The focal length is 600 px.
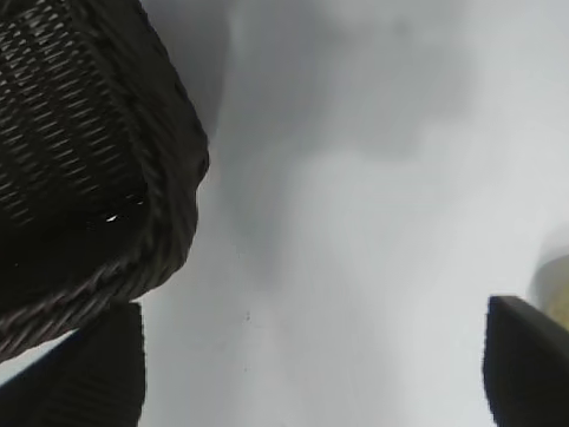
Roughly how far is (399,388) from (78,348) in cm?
21.2

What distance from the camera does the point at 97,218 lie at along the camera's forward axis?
0.310 meters

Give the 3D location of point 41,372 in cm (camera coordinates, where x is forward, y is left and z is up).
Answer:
(9.3, 3.6, -2.4)

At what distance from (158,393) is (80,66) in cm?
17.5

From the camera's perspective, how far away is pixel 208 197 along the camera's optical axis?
0.307m

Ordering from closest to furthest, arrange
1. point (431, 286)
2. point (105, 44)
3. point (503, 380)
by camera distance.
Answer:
point (503, 380), point (105, 44), point (431, 286)

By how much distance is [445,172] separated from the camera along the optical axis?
0.266 metres

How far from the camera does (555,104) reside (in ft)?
0.813

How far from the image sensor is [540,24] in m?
0.247

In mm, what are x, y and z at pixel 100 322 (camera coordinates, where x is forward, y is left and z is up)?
(109, 32, -19)

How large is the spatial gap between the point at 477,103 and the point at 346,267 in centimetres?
9.5

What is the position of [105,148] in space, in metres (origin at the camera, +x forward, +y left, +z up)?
(0.306, 0.089, 0.033)

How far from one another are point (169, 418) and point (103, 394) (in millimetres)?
241

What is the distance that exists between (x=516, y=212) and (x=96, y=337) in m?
0.203

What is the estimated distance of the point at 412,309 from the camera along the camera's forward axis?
0.910 feet

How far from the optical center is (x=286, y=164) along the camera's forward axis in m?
0.291

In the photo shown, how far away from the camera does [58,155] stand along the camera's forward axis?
316mm

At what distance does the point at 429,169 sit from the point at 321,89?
62 millimetres

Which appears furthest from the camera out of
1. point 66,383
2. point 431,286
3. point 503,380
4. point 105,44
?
point 431,286

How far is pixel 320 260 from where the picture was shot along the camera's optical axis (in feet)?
0.952

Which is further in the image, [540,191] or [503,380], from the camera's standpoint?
[540,191]

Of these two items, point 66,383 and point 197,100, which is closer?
point 66,383
